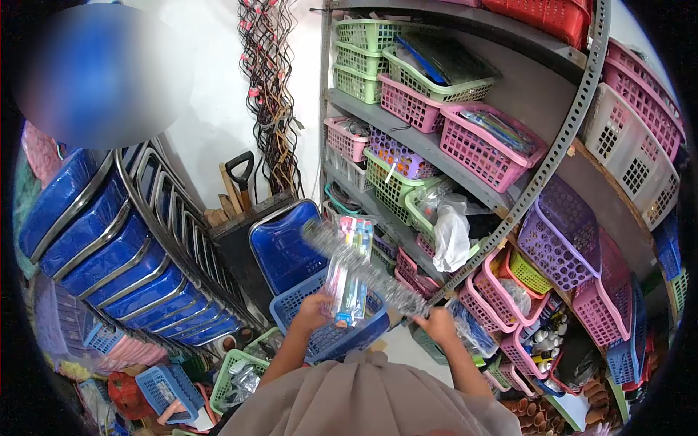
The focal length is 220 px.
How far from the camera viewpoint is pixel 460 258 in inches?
23.03

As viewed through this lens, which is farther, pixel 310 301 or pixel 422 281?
pixel 422 281

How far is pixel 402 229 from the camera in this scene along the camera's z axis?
993mm

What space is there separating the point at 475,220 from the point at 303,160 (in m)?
0.98

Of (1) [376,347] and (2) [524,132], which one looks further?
(1) [376,347]

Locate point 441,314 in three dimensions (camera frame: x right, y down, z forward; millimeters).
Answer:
(197, 223, 443)

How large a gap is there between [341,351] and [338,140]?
0.96 metres

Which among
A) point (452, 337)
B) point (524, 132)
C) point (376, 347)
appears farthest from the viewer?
point (376, 347)

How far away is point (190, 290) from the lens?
1.609 feet

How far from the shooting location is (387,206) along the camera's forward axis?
1052mm

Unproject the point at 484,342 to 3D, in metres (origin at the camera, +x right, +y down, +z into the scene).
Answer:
(0.572, 0.554, 0.734)

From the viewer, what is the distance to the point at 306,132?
1.15 m

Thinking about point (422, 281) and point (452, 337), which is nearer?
point (452, 337)

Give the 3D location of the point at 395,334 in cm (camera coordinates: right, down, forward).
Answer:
(26.2, 74.1, 123.9)

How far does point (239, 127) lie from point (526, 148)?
1098 mm

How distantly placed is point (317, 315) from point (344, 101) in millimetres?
862

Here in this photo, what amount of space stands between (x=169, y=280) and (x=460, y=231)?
2.778ft

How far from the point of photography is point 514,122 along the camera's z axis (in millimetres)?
640

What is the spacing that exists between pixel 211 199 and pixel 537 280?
138.3cm

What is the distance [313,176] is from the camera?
1344mm

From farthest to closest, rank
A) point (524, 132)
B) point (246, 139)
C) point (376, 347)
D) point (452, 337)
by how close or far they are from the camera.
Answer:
1. point (376, 347)
2. point (246, 139)
3. point (524, 132)
4. point (452, 337)

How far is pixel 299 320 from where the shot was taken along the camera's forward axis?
42.2cm

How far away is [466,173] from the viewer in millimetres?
571
